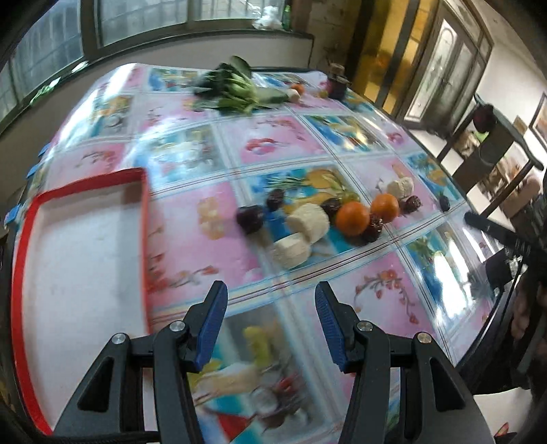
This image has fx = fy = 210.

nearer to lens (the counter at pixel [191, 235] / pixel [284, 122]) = The counter at pixel [191, 235]
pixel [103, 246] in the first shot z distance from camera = 17.1 centimeters
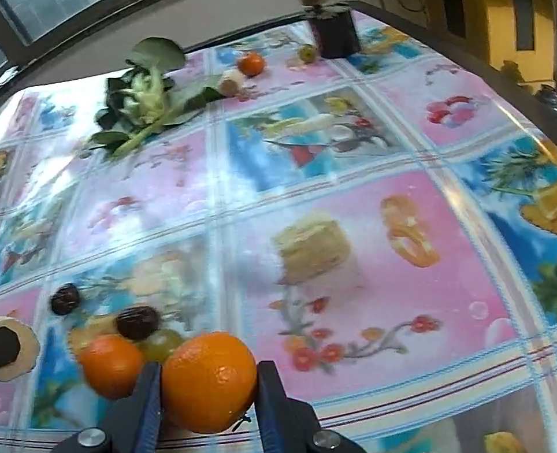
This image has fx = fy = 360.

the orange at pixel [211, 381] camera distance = 9.8 centimeters
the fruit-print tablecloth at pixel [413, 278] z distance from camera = 17.1 centimeters
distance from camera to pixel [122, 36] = 106.5 centimeters
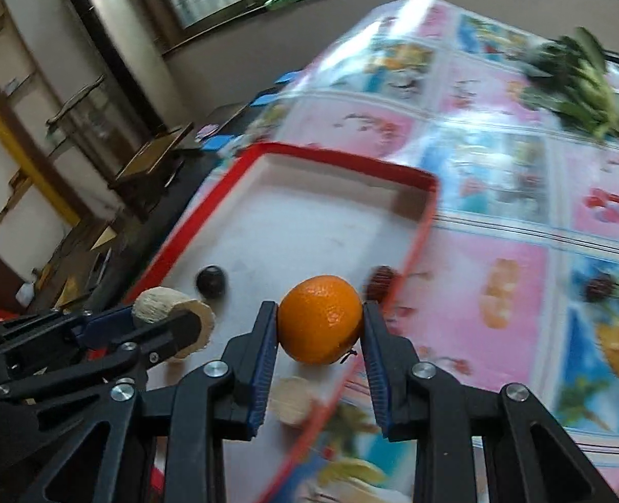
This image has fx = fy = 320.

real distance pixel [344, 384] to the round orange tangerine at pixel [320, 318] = 7.6 centimeters
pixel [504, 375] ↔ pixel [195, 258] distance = 27.8 centimeters
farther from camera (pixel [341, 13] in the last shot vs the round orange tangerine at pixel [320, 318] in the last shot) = Pixel [341, 13] in the last shot
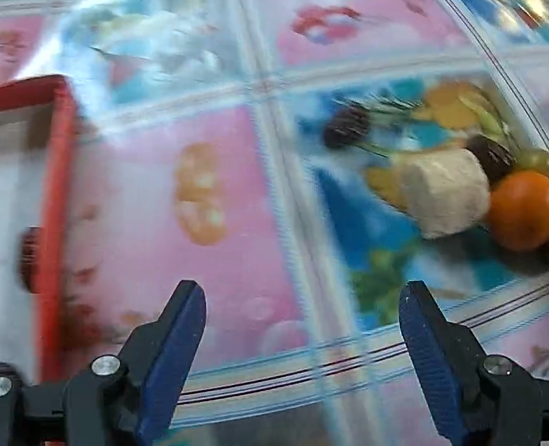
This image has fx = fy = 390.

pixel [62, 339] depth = 15.4 centimeters
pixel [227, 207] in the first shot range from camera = 22.1 centimeters
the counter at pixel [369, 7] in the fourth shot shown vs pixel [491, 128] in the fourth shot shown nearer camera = Pixel [491, 128] in the fourth shot shown
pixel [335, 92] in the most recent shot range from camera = 20.2 centimeters
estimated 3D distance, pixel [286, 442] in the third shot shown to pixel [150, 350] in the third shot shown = 10.6 centimeters
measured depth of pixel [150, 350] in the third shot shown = 12.1 centimeters
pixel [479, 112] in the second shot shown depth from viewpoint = 24.5 centimeters
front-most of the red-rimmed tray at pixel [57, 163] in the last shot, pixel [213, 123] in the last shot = The red-rimmed tray at pixel [57, 163] in the last shot
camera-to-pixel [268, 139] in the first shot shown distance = 29.6 centimeters
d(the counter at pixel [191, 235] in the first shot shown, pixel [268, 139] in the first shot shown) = 18.8 centimeters
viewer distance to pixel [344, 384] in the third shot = 16.3 centimeters
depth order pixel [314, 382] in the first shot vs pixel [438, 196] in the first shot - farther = Pixel [438, 196] in the first shot
